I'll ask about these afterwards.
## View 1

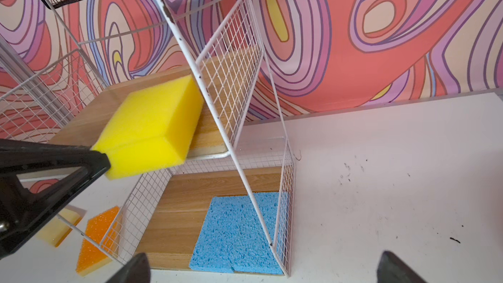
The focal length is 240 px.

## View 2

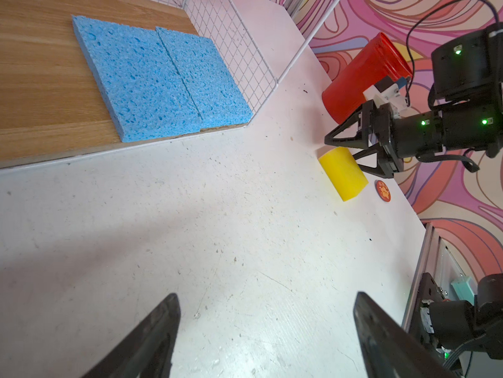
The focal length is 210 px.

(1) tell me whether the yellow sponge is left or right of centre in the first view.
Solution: left
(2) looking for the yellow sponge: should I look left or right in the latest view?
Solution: right
